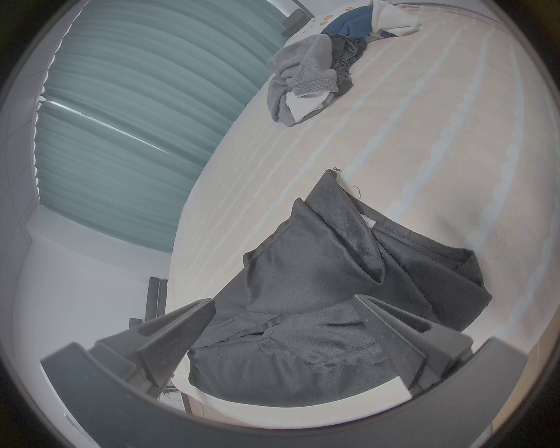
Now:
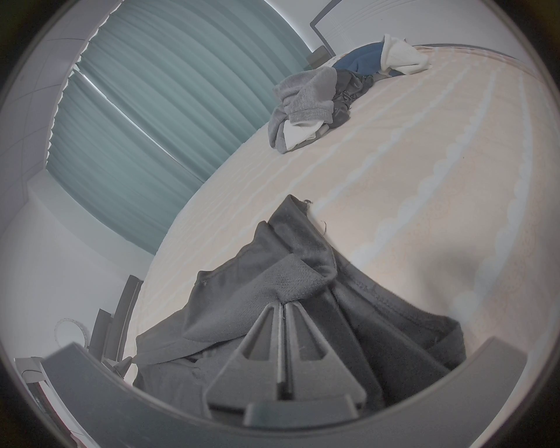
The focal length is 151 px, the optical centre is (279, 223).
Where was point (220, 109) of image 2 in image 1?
[203, 93]
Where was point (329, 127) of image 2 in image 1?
[334, 95]
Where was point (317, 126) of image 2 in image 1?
[324, 96]
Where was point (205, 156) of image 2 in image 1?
[197, 143]
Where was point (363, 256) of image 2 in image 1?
[396, 211]
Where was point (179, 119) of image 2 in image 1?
[163, 113]
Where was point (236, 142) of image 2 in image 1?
[226, 122]
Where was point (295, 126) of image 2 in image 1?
[300, 97]
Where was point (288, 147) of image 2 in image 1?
[296, 119]
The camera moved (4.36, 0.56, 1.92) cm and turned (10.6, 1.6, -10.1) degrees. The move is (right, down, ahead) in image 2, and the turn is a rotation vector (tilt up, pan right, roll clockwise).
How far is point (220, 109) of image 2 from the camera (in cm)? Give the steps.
Match in image 1: (203, 93)
Lens distortion: too large to triangulate
Depth ~ 110.2 cm
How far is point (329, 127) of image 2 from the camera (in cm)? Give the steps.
Match in image 1: (334, 95)
Lens distortion: too large to triangulate
Depth ~ 26.6 cm
